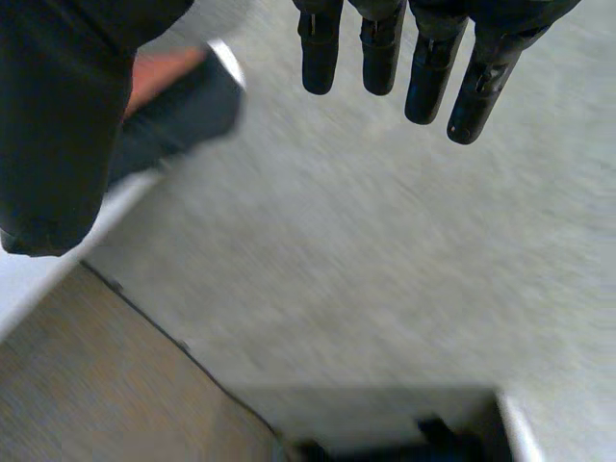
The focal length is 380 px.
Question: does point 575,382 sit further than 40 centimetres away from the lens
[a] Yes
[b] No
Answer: [a]

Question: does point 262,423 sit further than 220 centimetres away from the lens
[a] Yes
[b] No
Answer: [b]

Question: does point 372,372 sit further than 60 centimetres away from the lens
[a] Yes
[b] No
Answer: [a]

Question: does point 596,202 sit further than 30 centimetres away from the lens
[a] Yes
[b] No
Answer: [a]

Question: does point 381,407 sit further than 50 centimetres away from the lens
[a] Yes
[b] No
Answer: [a]

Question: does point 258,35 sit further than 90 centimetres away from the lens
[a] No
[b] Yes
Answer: [a]

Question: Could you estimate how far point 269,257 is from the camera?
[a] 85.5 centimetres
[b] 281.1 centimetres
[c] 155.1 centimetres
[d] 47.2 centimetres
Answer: [a]

